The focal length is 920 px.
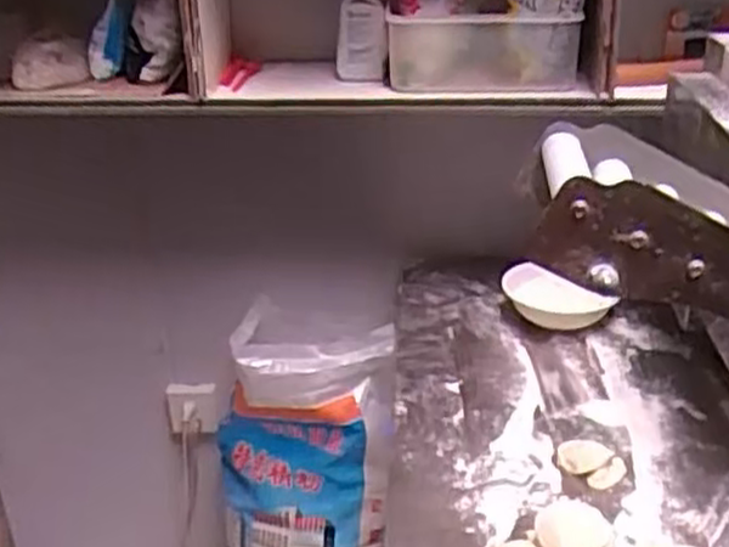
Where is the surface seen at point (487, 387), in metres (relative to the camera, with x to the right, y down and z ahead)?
(0.157, 0.145, 1.155)

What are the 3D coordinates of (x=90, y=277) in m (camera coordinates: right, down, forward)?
(-0.470, 0.009, 1.603)

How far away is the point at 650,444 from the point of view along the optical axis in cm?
104.2

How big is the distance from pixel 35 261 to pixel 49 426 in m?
0.36

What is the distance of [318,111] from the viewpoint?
1.24 m

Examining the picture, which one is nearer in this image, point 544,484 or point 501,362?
point 544,484

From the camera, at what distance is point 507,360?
1225 mm

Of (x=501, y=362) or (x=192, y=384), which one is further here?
(x=192, y=384)

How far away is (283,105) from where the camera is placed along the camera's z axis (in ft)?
4.00

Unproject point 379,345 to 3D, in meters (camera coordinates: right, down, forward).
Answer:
(0.024, 0.112, 1.410)

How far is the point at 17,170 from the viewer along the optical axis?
58.34 inches

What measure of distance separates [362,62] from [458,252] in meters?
0.34

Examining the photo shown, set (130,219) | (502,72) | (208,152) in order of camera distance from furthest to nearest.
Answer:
(130,219)
(208,152)
(502,72)

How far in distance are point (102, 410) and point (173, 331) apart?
0.25 metres

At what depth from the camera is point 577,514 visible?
2.938 feet

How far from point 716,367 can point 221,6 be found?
82.8 centimetres

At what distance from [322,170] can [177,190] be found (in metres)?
0.23

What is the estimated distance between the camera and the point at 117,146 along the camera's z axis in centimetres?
136.2

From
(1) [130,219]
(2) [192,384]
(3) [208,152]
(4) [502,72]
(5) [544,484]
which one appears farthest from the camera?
(2) [192,384]

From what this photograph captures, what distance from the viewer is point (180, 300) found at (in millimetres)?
1591

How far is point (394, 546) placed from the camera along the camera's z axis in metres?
0.90

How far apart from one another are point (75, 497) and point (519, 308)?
1.03 m

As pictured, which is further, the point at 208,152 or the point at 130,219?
the point at 130,219
